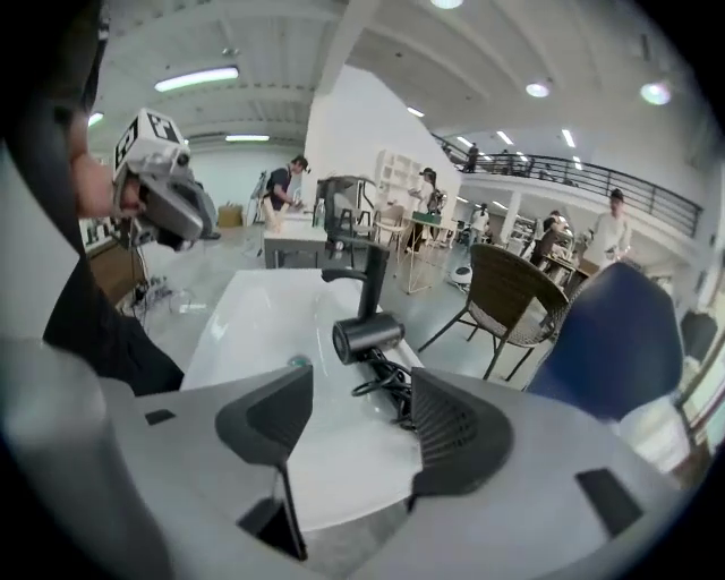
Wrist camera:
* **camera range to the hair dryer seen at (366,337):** 10.2 inches.
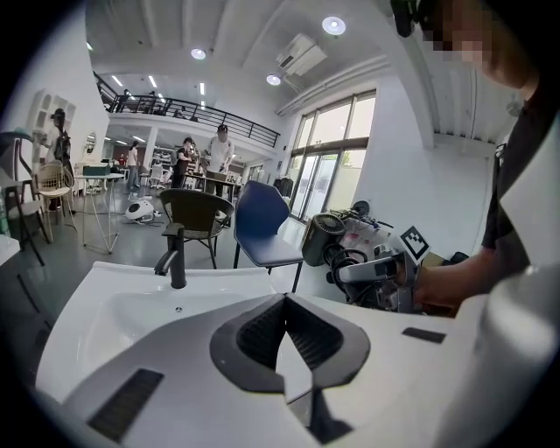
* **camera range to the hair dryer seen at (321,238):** 9.6 inches.
